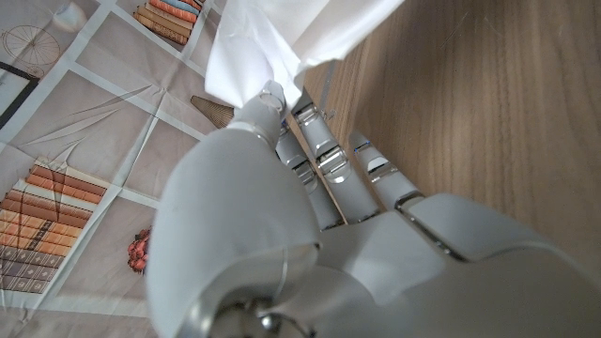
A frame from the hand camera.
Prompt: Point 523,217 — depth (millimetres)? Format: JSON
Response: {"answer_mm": 137}

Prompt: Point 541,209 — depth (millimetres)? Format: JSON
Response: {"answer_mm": 132}

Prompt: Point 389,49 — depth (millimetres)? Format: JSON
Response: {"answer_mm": 295}

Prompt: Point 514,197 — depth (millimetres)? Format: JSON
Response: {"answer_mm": 144}

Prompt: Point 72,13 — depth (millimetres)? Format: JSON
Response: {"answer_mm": 404}

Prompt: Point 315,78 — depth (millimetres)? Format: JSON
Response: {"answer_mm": 440}

